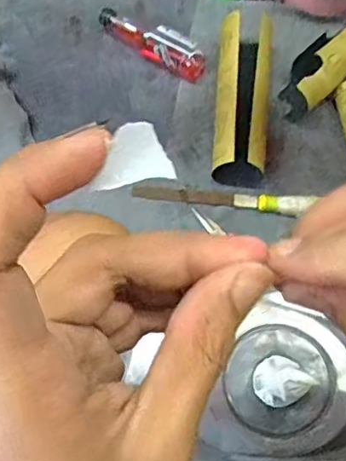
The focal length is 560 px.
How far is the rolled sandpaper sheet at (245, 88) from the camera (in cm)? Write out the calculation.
Edge pixels: (238, 10), (227, 185)
Physical size: about 28.5 cm
Size in the image = sqrt((238 - 227)^2 + (185 - 10)^2) = 175 px
Distance from the camera = focal length * physical size / size in the image = 560 * 28.5 / 175 = 91.2 cm
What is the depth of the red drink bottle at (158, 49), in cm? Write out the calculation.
Edge pixels: (99, 13), (204, 69)
Physical size: about 20.4 cm
Size in the image = sqrt((204 - 99)^2 + (69 - 13)^2) = 119 px
Distance from the camera = focal length * physical size / size in the image = 560 * 20.4 / 119 = 96.0 cm
